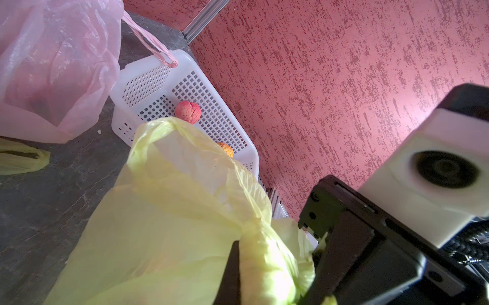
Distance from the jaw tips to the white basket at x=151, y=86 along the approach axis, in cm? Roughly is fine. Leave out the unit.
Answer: 33
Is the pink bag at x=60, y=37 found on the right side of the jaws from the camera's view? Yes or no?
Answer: No.
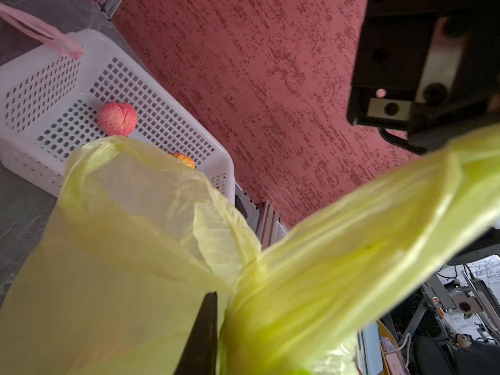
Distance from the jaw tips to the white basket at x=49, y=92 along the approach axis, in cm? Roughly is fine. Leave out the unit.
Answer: 29
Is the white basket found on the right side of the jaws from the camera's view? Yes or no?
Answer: No.
